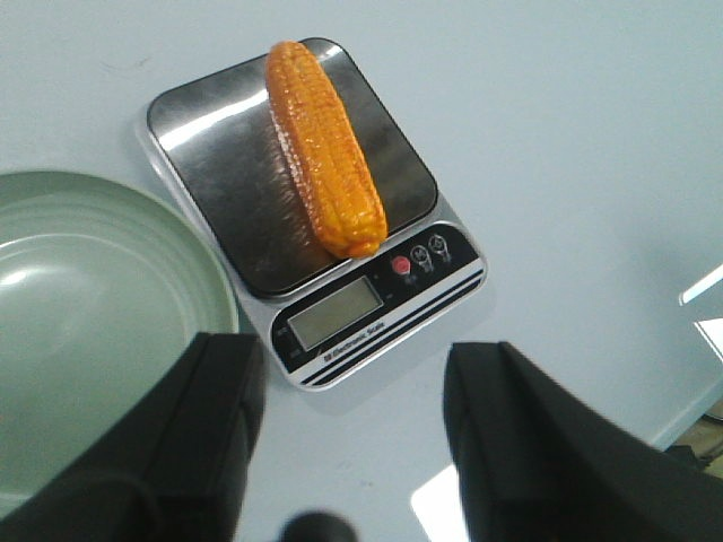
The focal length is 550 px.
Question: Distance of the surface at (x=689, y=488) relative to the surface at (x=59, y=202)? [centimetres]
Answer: Best guess: 33.2 cm.

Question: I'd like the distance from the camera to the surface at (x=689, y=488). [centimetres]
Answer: Estimated at 6.8 cm.

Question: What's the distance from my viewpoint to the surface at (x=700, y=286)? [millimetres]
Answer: The surface at (x=700, y=286) sits about 408 mm away.

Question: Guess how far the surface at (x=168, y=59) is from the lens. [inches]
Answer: 15.0 in or so.

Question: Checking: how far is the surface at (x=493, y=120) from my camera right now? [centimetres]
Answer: Approximately 42.1 cm.

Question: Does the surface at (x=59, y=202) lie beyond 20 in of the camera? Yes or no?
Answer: no

